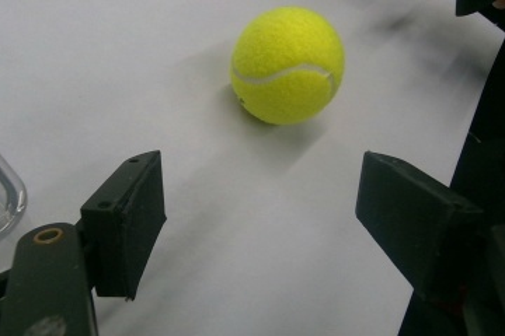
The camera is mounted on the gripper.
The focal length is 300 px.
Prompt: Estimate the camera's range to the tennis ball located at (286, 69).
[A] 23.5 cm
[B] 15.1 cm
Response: B

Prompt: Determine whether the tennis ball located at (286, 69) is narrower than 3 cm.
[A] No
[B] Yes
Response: A

